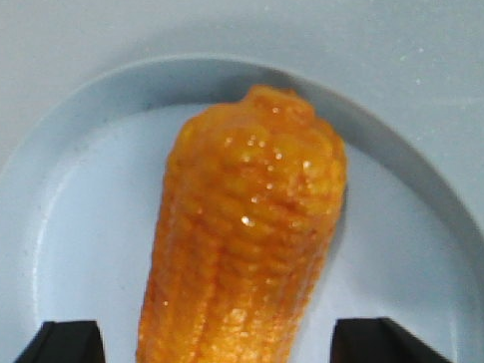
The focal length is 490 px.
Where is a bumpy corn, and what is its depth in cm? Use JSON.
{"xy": [255, 176], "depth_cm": 10.7}
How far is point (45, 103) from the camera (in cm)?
18.8
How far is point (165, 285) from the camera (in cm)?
12.7
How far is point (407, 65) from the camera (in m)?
0.14
